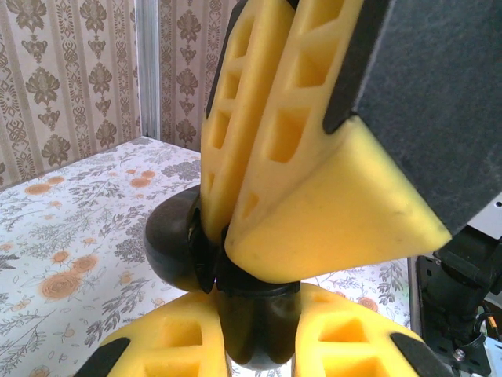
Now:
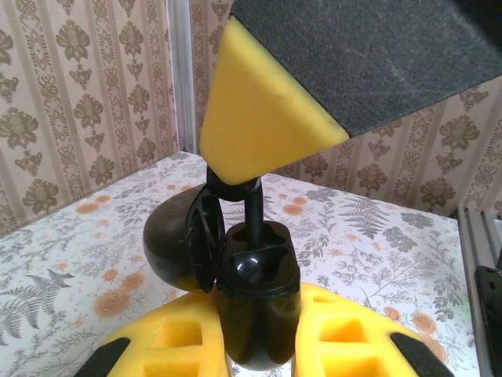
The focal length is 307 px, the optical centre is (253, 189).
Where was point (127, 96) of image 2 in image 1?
[87, 74]
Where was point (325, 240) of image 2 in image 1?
hidden
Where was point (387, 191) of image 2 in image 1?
hidden
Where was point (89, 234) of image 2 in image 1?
[39, 215]
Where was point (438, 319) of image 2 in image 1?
[380, 302]
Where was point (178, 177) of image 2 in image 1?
[139, 162]
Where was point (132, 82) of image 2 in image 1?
[93, 60]
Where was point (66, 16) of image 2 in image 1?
out of view
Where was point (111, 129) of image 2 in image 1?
[68, 107]
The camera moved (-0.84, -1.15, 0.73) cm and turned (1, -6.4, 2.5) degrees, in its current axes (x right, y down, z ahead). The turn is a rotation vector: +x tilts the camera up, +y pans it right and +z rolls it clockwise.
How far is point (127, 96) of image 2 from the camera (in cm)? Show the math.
In image 1: (87, 74)
Lens distortion: small
With the camera's turn undone = (87, 74) rotated by (-1, 6.4, -2.5) degrees = (125, 92)
Shift in y = 92 − 96 = -4 px, too small to triangulate
Estimated depth ≈ 72.1 cm
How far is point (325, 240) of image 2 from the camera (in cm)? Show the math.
In image 1: hidden, so can't triangulate
Estimated depth ≈ 54.0 cm
